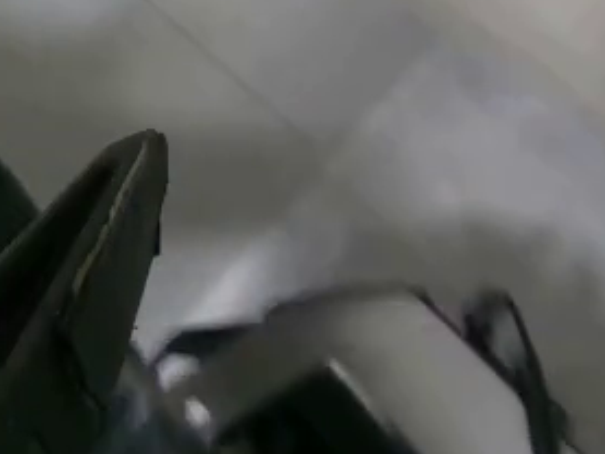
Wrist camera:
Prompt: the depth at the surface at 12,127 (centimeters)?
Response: I'd estimate 71.4 cm.

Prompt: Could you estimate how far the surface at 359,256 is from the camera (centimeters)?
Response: Close to 95.2 cm.

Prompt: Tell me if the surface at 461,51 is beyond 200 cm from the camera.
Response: no

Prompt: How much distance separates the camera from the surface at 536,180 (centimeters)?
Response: About 81.9 cm from the camera.

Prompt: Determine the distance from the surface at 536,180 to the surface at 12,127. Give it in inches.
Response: About 22.3 in apart.

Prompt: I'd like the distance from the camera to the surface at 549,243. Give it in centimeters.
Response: 79.7 cm from the camera.

